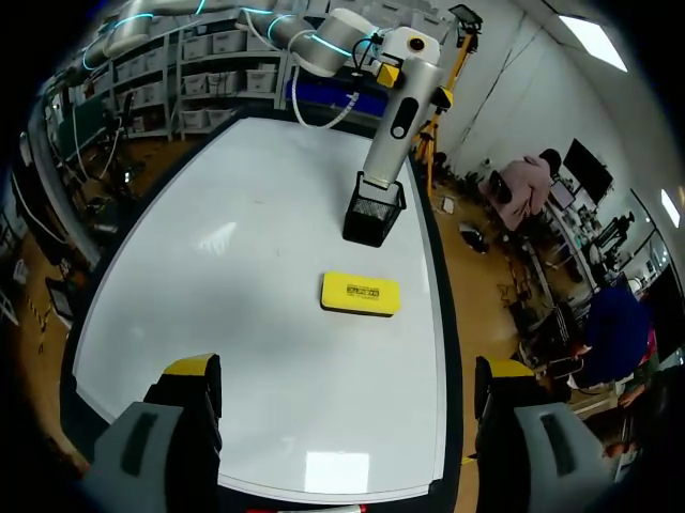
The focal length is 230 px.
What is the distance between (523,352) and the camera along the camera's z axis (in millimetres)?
1241

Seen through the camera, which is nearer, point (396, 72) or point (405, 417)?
point (396, 72)

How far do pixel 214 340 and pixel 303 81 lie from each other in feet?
6.354

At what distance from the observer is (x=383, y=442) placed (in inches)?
8.34

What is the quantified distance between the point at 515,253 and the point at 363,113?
6.891 feet

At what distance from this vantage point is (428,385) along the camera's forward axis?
0.886 feet

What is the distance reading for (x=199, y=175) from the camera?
39.9cm

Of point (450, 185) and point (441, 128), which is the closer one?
point (441, 128)

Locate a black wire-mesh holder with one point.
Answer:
(373, 220)

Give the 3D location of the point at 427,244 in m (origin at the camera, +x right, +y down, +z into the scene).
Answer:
(0.161, -0.036, 0.437)

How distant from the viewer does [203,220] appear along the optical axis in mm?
337

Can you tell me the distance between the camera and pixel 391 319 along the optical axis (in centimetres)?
32.0

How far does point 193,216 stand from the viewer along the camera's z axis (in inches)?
13.26

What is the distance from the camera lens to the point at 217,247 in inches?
12.47

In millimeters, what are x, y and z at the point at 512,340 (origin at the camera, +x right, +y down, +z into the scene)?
(1266, 608, 1328)

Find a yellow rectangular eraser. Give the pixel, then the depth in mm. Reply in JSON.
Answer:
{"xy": [362, 294], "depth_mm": 302}

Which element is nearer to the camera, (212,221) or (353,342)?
(353,342)

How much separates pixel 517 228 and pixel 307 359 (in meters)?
1.921

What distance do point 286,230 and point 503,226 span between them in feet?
8.262
